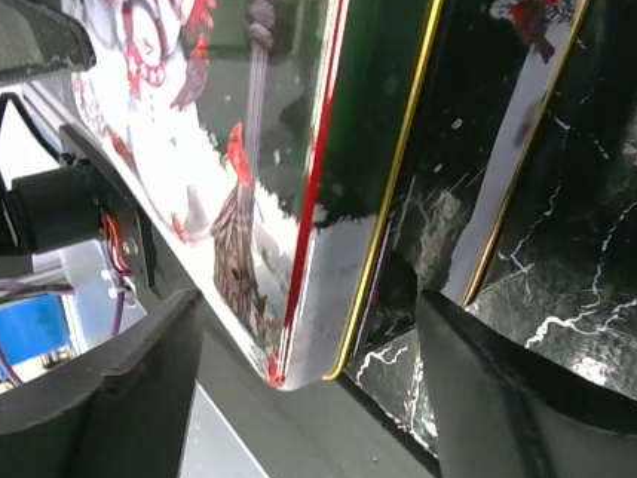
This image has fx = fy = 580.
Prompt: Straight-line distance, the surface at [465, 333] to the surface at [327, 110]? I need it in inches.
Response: It comes to 2 inches.

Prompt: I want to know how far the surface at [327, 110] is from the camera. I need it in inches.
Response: It's roughly 4 inches from the lens.

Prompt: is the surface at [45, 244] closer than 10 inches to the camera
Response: nope

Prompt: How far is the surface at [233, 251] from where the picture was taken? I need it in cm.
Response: Maybe 14 centimeters.

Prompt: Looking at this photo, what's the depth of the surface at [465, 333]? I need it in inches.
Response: Roughly 4 inches.

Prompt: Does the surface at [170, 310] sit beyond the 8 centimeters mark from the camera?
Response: yep

